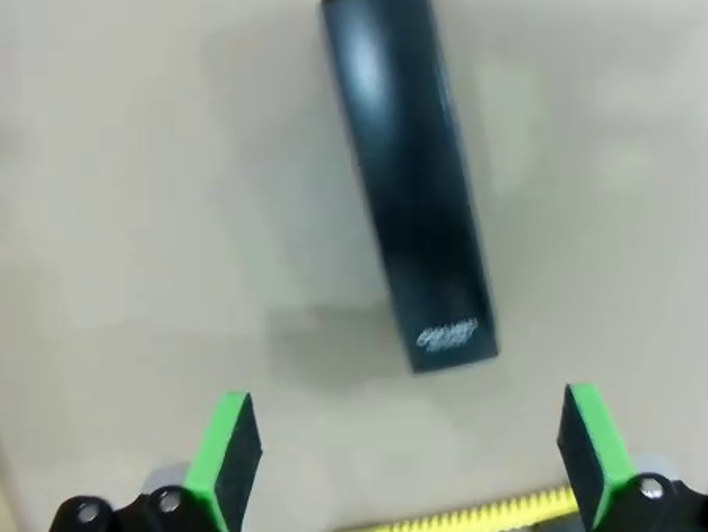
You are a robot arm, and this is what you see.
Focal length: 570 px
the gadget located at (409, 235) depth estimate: 14.9 cm
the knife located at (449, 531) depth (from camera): 20.9 cm
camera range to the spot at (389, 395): 20.6 cm
